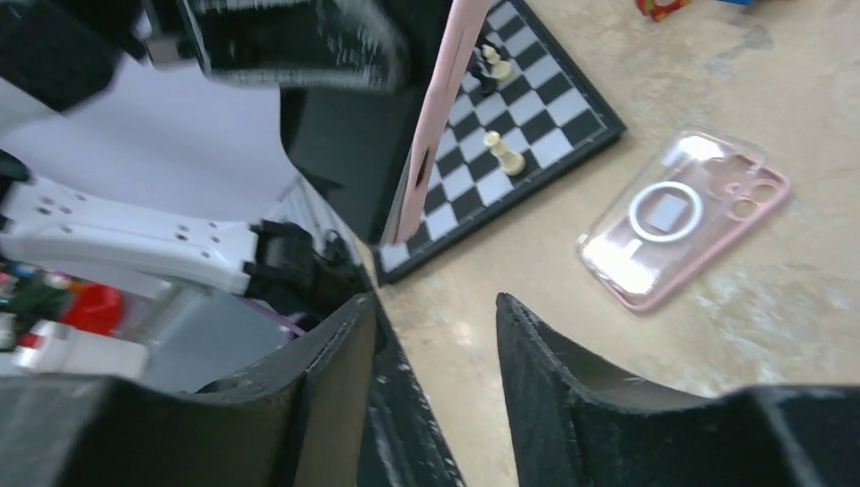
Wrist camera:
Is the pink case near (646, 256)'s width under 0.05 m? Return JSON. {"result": false}
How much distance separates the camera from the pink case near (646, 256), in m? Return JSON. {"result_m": 0.366}
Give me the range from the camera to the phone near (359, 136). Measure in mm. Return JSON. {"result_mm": 147}
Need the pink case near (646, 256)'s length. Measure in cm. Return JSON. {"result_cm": 16.4}
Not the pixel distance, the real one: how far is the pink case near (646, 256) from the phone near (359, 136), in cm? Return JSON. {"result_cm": 30.0}
